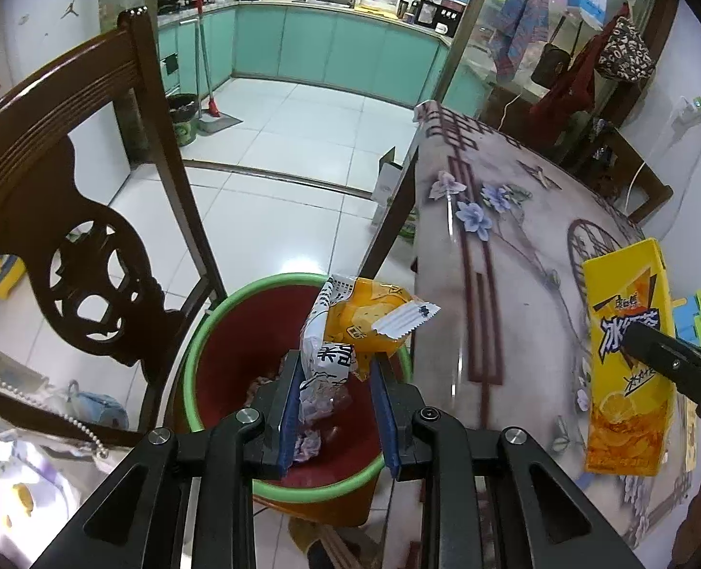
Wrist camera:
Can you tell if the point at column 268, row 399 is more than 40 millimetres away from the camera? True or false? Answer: True
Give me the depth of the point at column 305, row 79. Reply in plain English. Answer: In camera coordinates, the point at column 305, row 79 has a depth of 2100 millimetres.
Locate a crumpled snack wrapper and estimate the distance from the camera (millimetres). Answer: column 357, row 327, 111 millimetres
